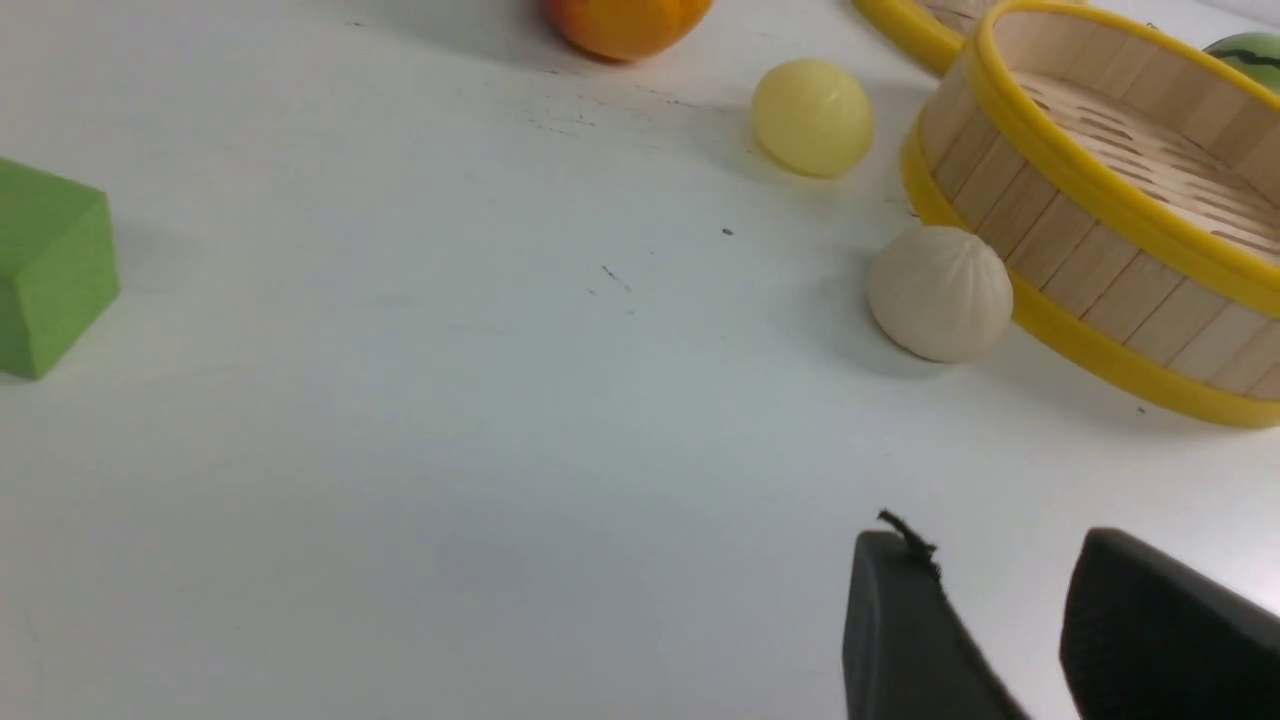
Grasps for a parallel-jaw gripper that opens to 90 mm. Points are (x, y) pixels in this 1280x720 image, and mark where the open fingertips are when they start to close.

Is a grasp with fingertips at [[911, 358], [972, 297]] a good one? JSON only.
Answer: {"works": true}

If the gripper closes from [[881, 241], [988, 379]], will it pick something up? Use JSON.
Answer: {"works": true}

